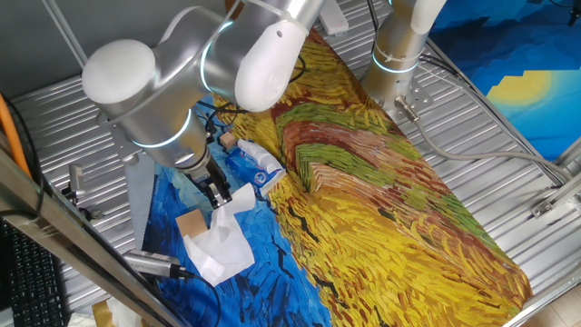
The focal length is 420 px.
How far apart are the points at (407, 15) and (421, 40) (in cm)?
9.5
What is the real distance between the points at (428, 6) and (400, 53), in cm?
15.5
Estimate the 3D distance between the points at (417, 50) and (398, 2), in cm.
15.3
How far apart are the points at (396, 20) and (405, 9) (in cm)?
4.9
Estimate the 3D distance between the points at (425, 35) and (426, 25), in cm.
4.2
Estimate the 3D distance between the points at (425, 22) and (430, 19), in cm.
1.8
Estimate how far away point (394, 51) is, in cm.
104.7
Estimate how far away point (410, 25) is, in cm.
96.8
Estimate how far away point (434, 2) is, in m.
0.905
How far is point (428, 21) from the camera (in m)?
0.963
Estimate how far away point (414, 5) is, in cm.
91.0
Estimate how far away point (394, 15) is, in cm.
98.4
